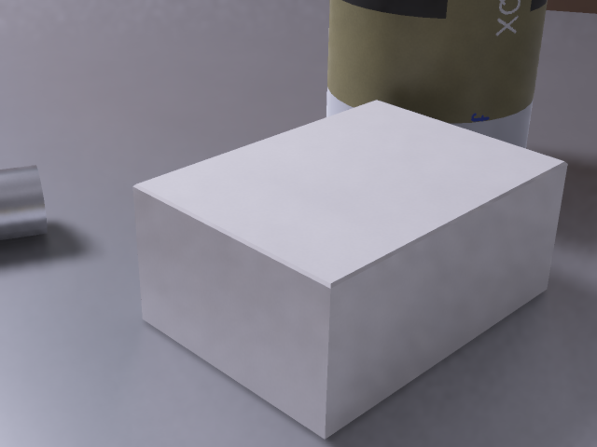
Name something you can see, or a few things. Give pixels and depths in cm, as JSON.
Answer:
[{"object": "box", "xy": [345, 254], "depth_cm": 24.1}]

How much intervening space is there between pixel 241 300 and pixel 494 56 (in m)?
0.154

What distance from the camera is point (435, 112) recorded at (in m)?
0.353

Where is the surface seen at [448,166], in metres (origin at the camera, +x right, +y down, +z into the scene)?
(0.048, -0.018, 0.294)

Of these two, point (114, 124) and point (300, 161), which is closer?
point (300, 161)

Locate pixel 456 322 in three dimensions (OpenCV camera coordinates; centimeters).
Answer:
(4.9, 3.1, 28.1)

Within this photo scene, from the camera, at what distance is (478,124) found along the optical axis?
35.8cm

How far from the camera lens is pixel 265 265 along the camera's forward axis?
0.798 ft

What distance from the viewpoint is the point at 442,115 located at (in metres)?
0.354

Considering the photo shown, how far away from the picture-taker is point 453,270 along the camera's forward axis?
269 millimetres

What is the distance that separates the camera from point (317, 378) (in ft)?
0.797

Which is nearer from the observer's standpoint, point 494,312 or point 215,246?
point 215,246

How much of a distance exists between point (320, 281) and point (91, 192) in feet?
0.609

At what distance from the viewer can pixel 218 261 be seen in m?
0.258

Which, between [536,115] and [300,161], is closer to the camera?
[300,161]

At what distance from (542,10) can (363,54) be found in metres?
0.072

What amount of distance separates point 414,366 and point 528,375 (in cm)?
3.6

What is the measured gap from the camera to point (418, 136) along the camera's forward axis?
31.7 centimetres
